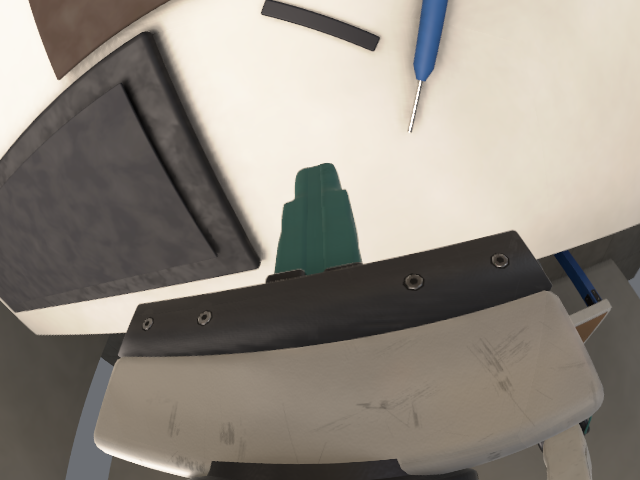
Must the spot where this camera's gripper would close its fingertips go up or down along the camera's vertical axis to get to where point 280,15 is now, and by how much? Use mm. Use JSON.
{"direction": "up", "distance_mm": 185}

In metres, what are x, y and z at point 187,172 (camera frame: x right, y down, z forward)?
(-0.155, -0.079, 0.311)

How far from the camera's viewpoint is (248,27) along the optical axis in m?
0.23

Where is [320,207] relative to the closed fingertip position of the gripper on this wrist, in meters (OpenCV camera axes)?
(0.000, 0.018, -0.036)

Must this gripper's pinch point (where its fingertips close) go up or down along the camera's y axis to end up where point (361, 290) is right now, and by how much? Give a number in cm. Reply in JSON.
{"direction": "down", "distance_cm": 4.1}

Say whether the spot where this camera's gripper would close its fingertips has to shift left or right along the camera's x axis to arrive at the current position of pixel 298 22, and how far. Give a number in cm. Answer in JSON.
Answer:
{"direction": "left", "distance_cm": 2.0}

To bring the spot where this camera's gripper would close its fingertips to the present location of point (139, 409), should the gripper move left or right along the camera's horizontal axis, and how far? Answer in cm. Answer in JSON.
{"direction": "left", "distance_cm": 4.0}

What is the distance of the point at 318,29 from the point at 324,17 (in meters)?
0.01

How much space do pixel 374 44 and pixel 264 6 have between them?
11.5 cm

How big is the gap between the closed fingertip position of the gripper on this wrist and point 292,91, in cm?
18.2

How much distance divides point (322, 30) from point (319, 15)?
0.02 metres

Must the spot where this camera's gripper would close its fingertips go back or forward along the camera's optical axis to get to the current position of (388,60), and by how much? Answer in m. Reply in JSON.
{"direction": "forward", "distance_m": 0.106}

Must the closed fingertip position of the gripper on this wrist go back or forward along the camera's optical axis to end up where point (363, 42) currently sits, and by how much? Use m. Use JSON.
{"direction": "forward", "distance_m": 0.090}

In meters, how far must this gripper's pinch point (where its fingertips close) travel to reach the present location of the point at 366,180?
0.21

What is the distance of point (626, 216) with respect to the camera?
386 millimetres

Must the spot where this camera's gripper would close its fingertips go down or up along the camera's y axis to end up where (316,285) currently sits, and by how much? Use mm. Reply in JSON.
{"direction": "down", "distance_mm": 41}

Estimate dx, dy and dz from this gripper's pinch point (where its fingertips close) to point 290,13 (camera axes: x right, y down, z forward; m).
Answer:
(-0.028, -0.187, 0.070)

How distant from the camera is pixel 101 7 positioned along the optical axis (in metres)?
0.17

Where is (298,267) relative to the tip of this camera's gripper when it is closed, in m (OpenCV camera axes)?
(-0.006, 0.039, -0.060)

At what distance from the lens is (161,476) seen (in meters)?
1.33
